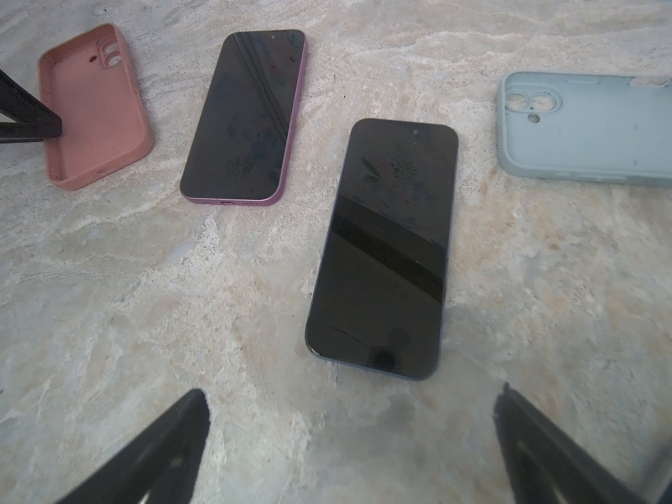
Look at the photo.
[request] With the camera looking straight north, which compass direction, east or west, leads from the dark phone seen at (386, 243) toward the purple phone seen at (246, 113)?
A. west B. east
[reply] A
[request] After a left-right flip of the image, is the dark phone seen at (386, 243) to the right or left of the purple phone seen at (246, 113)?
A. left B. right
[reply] A
